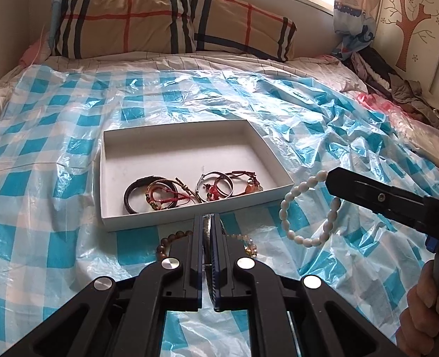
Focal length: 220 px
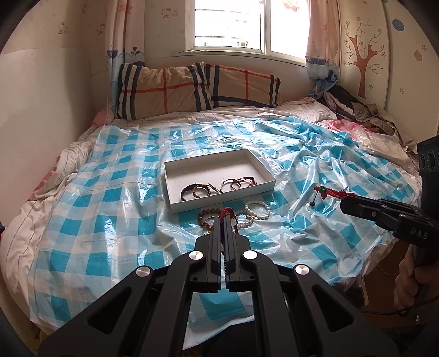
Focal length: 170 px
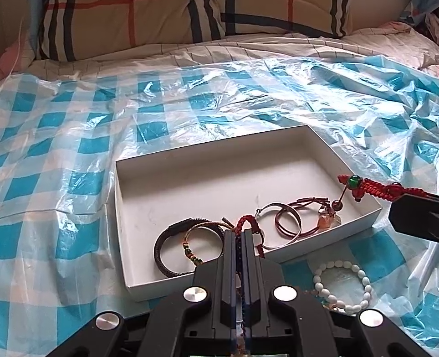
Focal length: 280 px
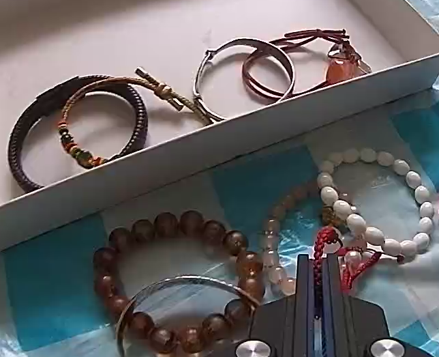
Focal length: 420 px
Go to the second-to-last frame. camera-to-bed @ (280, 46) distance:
79.3 cm
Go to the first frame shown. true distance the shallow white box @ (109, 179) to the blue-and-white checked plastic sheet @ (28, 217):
14.9 cm
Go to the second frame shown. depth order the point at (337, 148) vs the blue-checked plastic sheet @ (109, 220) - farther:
the point at (337, 148)
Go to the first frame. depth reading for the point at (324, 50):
115.7 cm
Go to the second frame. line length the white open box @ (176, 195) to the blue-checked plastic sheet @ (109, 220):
18.9 cm
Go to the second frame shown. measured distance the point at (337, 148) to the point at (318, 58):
105.0 cm
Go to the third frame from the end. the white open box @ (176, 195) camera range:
44.7 cm
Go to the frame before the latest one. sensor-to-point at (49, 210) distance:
31.5 cm
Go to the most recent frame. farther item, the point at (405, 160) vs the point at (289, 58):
the point at (289, 58)
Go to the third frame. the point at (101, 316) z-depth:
6.9 cm
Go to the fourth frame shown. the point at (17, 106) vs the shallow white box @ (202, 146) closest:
the shallow white box @ (202, 146)
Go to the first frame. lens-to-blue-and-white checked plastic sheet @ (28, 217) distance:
21.6 cm
